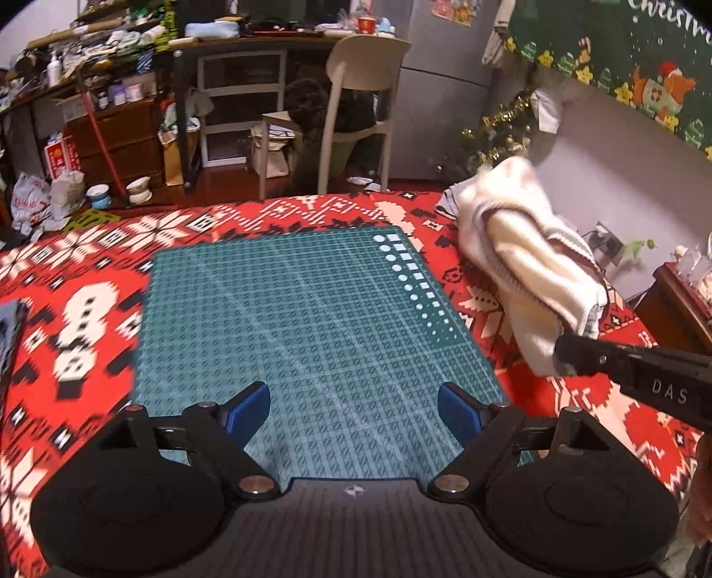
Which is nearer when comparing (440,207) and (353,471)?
(353,471)

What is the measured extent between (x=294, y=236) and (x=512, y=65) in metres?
1.427

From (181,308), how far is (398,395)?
20.7 centimetres

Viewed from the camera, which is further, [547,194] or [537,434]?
[547,194]

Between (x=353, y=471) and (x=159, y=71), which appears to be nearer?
(x=353, y=471)

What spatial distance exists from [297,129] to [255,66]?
2.675ft

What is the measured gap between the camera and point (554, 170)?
117.0cm

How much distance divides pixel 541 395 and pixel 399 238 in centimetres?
24.1

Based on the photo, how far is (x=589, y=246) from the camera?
105.9cm

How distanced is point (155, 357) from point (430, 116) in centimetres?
158.9

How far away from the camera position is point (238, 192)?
1.405 metres

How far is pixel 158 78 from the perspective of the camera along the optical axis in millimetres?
1052

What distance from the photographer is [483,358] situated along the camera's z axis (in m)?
0.281

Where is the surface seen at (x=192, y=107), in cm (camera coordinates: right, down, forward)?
(-78.3, -97.3, 123.0)

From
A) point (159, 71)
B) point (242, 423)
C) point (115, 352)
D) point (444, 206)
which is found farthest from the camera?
point (159, 71)

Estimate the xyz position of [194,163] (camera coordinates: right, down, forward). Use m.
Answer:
(-0.811, -0.737, 1.406)

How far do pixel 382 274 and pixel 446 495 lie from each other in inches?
11.59

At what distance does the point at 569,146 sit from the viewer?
1.043 metres

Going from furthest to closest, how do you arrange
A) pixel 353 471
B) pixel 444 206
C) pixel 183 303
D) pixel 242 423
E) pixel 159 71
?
1. pixel 159 71
2. pixel 444 206
3. pixel 183 303
4. pixel 353 471
5. pixel 242 423

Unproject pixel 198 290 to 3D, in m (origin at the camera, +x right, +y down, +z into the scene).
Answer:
(-0.152, -0.019, 0.295)

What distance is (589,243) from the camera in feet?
3.458

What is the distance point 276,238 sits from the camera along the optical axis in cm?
36.7

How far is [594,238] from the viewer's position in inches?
40.37
